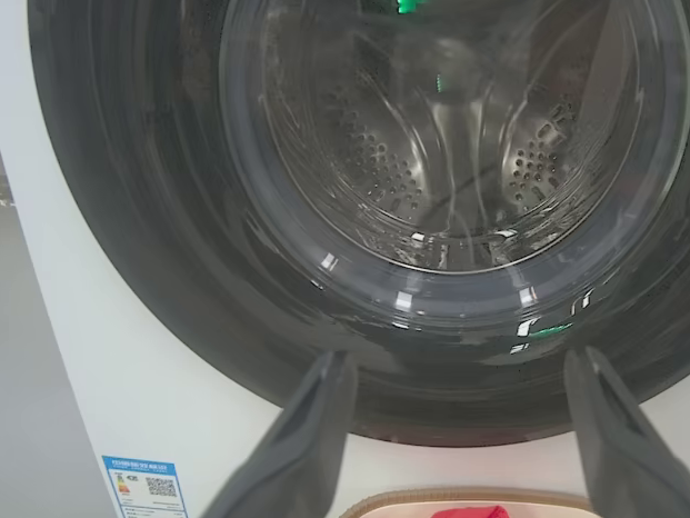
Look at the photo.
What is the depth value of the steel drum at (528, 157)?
36.7 cm

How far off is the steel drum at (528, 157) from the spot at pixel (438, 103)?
7.2 cm

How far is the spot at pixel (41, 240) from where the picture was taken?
42.2 cm

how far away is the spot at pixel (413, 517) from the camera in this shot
47.7 cm

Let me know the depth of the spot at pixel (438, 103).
36.5 cm

